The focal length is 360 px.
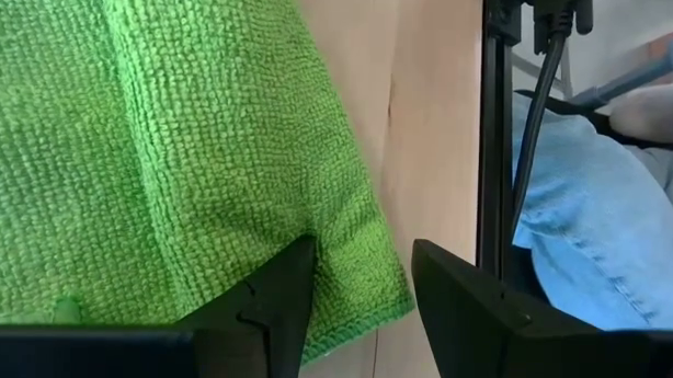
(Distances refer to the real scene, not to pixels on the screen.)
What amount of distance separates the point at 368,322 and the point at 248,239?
0.041 metres

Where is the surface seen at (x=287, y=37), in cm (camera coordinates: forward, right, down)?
(10.7, -1.5, -4.5)

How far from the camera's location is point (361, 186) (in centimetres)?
10.9

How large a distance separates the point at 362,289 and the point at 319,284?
0.012m

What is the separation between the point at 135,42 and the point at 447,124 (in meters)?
0.109

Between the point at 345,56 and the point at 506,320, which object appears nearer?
the point at 506,320

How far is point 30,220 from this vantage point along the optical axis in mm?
82

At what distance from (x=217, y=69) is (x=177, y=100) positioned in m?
0.013

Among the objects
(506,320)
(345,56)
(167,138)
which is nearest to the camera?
(506,320)

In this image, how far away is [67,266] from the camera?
84 millimetres

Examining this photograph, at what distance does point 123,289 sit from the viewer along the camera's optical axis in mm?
88

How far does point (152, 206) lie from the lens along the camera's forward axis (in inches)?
3.50

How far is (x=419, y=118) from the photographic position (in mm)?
136

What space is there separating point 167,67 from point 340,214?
0.061 m

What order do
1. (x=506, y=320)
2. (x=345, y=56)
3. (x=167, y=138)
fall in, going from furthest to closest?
(x=345, y=56)
(x=167, y=138)
(x=506, y=320)

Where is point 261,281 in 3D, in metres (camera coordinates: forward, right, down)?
(0.073, -0.016, 0.019)

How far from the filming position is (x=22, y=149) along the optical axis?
0.083 meters

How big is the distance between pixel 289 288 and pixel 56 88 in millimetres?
78

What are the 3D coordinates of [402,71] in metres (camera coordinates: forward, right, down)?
(0.136, 0.025, -0.045)

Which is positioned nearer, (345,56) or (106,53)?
(106,53)

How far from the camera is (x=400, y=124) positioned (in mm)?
131

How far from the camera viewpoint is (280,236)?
99 mm
